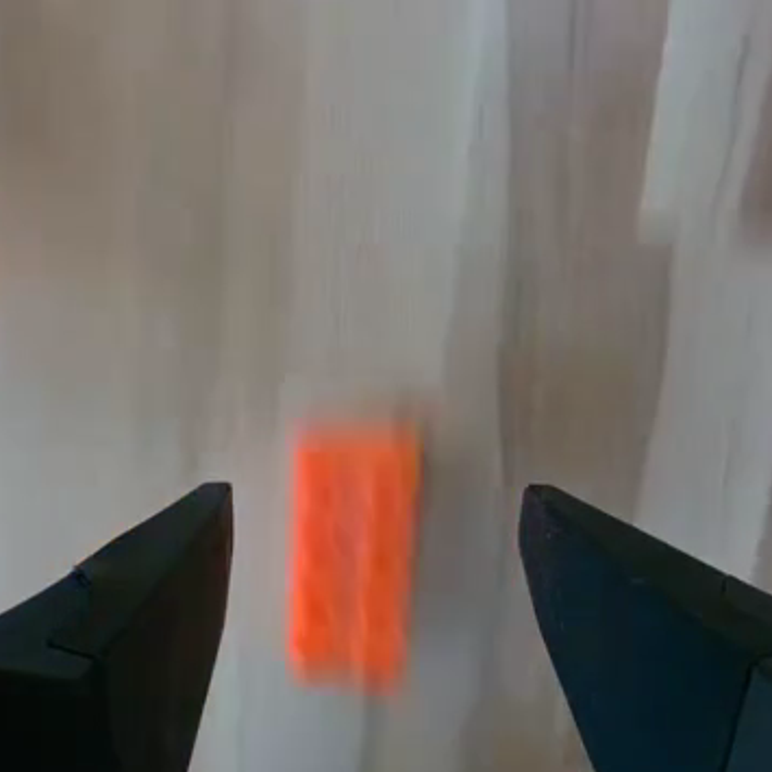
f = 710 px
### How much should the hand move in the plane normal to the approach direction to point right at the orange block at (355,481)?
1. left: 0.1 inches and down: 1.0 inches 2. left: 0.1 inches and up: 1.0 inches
1

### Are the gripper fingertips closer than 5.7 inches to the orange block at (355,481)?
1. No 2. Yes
2

